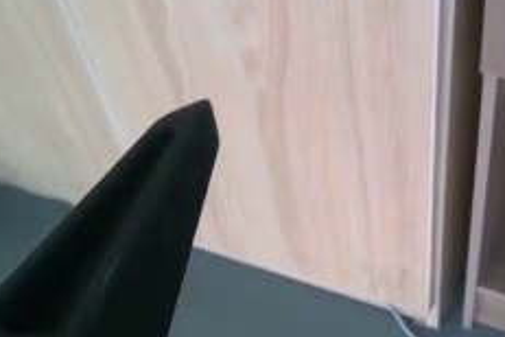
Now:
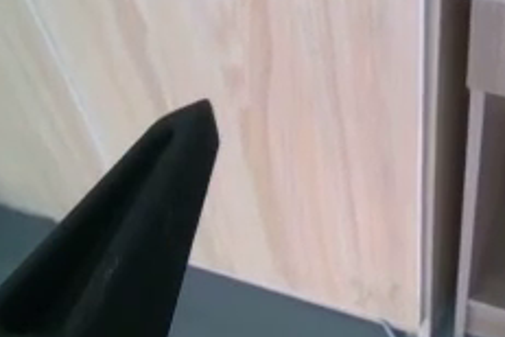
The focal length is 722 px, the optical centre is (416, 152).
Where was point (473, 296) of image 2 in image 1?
[482, 283]
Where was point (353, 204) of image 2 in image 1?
[365, 188]
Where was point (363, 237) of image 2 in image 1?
[375, 222]
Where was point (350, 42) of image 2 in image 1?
[367, 26]
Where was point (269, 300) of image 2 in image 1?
[280, 285]
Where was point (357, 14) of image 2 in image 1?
out of view
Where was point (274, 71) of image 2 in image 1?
[291, 54]
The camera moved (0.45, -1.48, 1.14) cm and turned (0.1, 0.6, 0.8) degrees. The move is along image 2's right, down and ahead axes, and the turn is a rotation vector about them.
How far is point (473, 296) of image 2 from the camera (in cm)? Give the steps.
Match in image 1: (482, 283)
Lens distortion: small
Corrected for the turn = (482, 283) rotated by (-0.1, -0.6, -0.8) degrees = (476, 283)
Parallax in y = 283 − 296 = -13 px
Pixels from centre = 283 − 152 = 131 px
Depth = (focal length × move down − pixels from centre × move ahead) ÷ parallax = (722 × (-1.48) − 131 × 1.14) ÷ (-13) = (-1068.56 − 149.34) ÷ (-13) = -1217.9 ÷ (-13) = 93.7 cm
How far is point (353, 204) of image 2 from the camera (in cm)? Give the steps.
Match in image 1: (365, 188)
Lens distortion: small
Corrected for the turn = (365, 188) rotated by (-0.1, -0.6, -0.8) degrees = (358, 190)
Parallax in y = 190 − 204 = -14 px
Pixels from centre = 190 − 152 = 38 px
Depth = (focal length × move down − pixels from centre × move ahead) ÷ parallax = (722 × (-1.48) − 38 × 1.14) ÷ (-14) = (-1068.56 − 43.32) ÷ (-14) = -1111.88 ÷ (-14) = 79.4 cm
